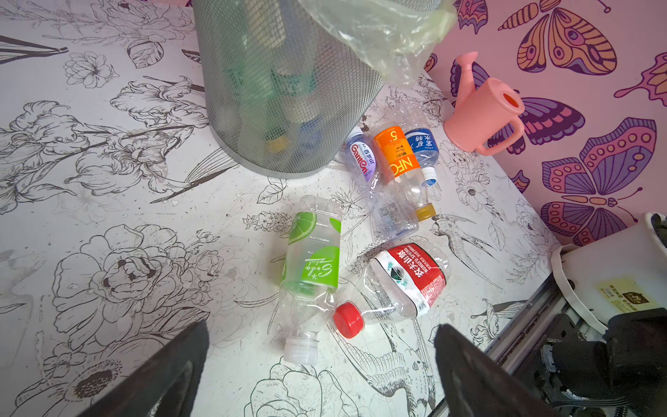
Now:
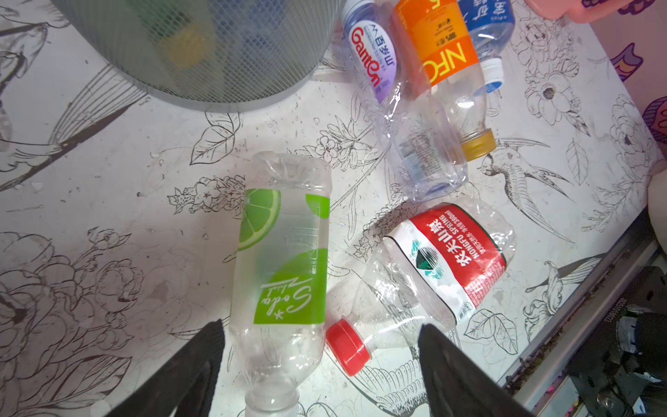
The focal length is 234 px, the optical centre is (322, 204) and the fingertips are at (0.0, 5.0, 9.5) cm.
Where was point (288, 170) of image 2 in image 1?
[318, 207]
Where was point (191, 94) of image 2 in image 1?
[268, 165]
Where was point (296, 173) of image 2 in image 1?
[323, 209]
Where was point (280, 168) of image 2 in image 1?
[314, 206]
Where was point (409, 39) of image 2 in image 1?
[382, 152]
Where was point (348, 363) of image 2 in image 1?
[351, 325]
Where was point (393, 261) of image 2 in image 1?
[376, 274]
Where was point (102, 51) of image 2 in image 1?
[228, 141]
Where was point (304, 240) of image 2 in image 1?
[328, 240]
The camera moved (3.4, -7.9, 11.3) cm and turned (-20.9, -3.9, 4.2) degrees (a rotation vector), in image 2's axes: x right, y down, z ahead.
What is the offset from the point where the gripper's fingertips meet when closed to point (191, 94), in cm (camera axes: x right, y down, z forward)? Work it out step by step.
Same point in image 1: (268, 165)
Lens distortion: small
Corrected for the turn = (268, 165) rotated by (20.9, 3.9, -4.2) degrees = (272, 73)
Parallax in x = 272 - 191 = 81 px
Pixels from centre = 272 - 322 = -50 px
Depth = (focal length * move right - pixels from centre * move ahead) / parallax = (234 * 3.4 - (-50) * 11.3) / 81 = (795.6 - (-565)) / 81 = 1360.6 / 81 = 16.8 cm
Right of the camera ~ -9.4 cm
Down from the camera ~ -7.4 cm
Offset = (right, down, depth) - fingertips = (-9.4, -7.4, 16.8) - (0.0, 5.0, 9.5) = (-9.4, -12.4, 7.3) cm
Would the fingertips close on that exact spot? no
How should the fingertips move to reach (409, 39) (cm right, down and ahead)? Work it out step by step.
Same point in image 1: (382, 152)
Lens distortion: small
Corrected for the turn = (382, 152) rotated by (20.9, 3.9, -4.2) degrees = (403, 41)
Parallax in x = 403 - 409 = -6 px, too small to triangulate
Depth by eye ~ 20.8 cm
Right of the camera ~ 7.8 cm
Down from the camera ~ -13.8 cm
Offset = (right, down, depth) - fingertips = (7.8, -13.8, 20.8) - (0.0, 5.0, 9.5) = (7.8, -18.8, 11.3) cm
Would the fingertips close on that exact spot? no
